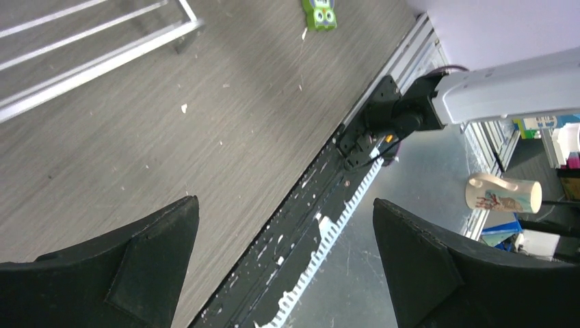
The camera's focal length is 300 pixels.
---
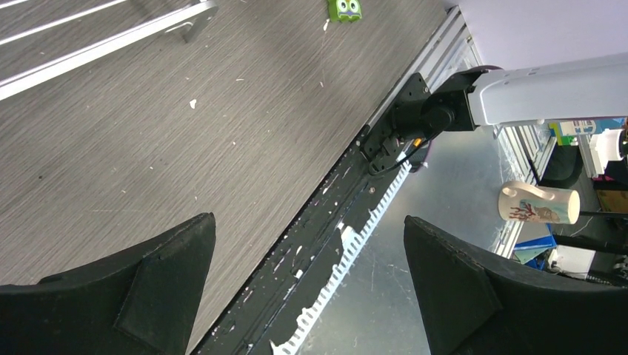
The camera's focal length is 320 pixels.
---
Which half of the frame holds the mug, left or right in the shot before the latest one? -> Right.
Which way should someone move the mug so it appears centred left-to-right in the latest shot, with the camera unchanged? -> Left.
